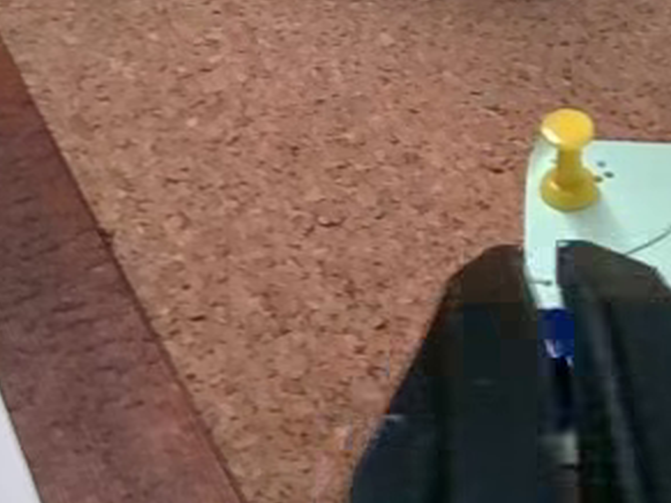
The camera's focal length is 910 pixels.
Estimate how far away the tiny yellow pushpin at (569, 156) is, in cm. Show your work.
Actual size ≈ 1.4 cm
Edges: (569, 109), (569, 211)
Size in pixels = 211 - 109 = 102 px
Depth = focal length * actual size / size in pixels = 910 * 1.4 / 102 = 12.5 cm
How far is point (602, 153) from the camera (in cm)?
13.0
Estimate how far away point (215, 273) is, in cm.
11.6
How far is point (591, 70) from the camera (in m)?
0.144
